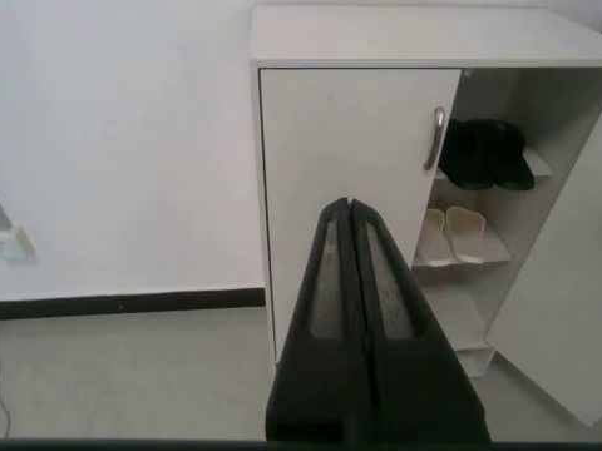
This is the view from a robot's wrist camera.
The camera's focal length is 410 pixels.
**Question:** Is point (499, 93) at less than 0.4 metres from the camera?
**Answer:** no

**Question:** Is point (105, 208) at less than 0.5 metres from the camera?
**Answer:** no

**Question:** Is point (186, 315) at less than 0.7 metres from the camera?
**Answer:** no

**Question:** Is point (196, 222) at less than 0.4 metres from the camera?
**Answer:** no

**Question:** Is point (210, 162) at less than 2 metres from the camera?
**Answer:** yes

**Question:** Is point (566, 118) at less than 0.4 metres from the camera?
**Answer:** no

